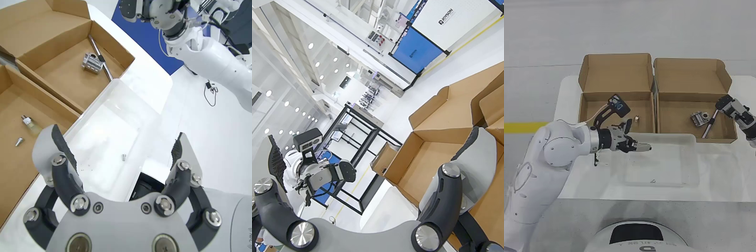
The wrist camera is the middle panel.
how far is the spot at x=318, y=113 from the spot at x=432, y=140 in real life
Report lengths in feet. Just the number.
17.4
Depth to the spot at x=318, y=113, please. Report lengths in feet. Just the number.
17.8
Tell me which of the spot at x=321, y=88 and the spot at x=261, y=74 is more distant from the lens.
spot at x=321, y=88
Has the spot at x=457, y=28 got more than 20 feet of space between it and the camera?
No.
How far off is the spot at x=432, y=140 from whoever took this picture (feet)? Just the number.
2.0
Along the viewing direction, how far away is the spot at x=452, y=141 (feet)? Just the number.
1.7
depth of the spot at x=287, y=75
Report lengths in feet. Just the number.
14.5
